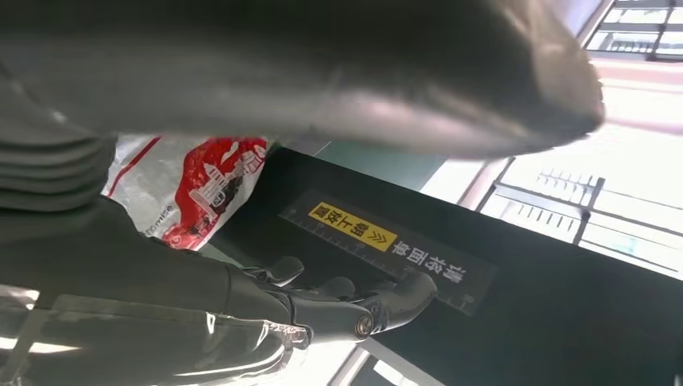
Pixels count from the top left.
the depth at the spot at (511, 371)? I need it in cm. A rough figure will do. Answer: 16cm or so.
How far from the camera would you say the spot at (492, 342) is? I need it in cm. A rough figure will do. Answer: Somewhere near 17cm.
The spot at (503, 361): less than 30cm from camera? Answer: yes
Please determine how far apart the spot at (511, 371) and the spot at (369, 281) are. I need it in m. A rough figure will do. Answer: They're about 0.08m apart.
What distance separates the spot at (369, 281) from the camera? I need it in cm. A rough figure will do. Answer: About 21cm from the camera.
